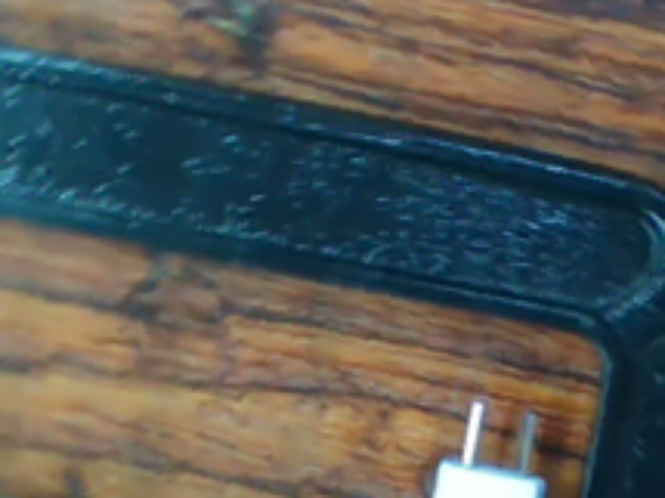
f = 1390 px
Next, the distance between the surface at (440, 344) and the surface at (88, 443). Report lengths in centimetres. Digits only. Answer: 10.0
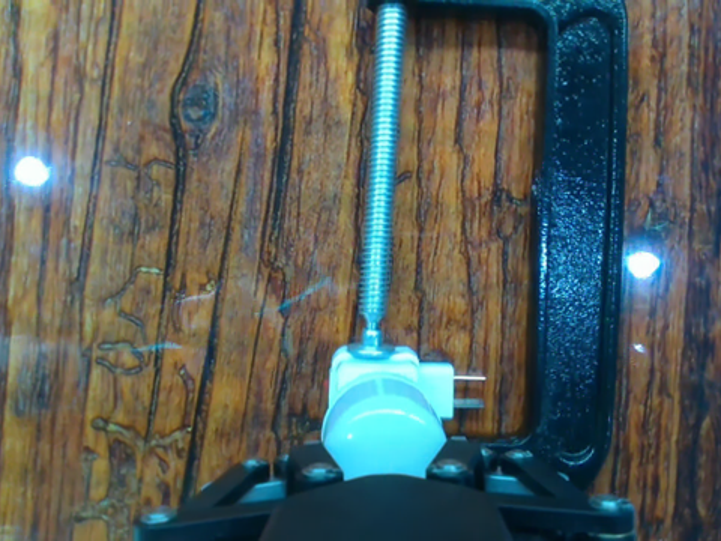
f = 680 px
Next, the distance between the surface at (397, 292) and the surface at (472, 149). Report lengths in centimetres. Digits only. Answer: 8.6
